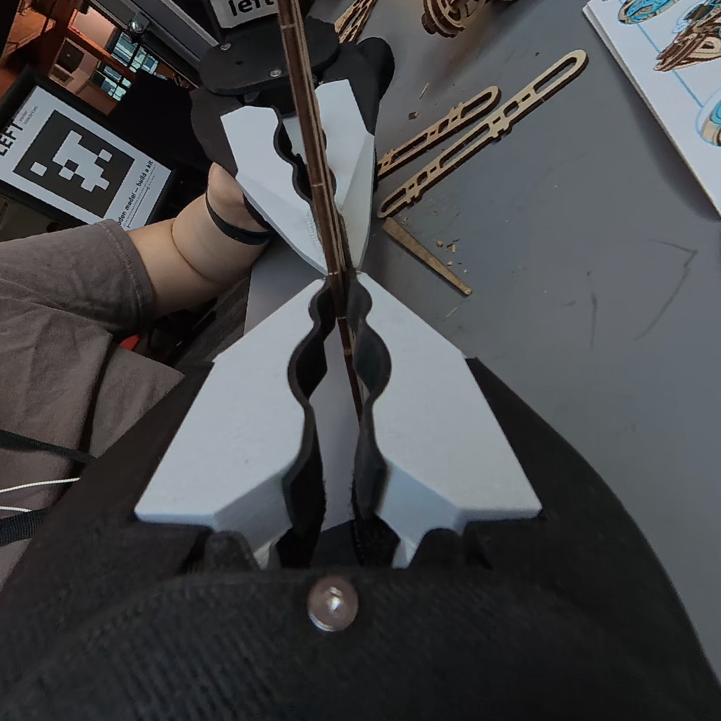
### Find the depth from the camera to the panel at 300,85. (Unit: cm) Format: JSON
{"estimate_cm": 10}

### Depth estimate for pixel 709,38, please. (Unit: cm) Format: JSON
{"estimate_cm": 14}

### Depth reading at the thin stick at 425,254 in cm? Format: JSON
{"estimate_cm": 21}

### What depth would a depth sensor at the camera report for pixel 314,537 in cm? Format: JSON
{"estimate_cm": 19}

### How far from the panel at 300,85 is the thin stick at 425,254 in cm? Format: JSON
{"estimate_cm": 12}

